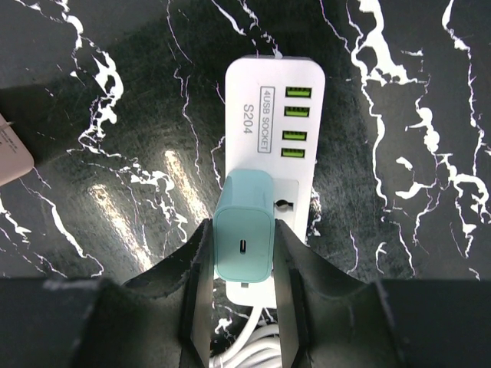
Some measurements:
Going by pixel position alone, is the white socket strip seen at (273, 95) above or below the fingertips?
above
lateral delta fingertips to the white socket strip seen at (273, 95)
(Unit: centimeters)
1.4 right
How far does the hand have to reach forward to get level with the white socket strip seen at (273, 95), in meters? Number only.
0.047
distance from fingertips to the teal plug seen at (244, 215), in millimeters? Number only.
21
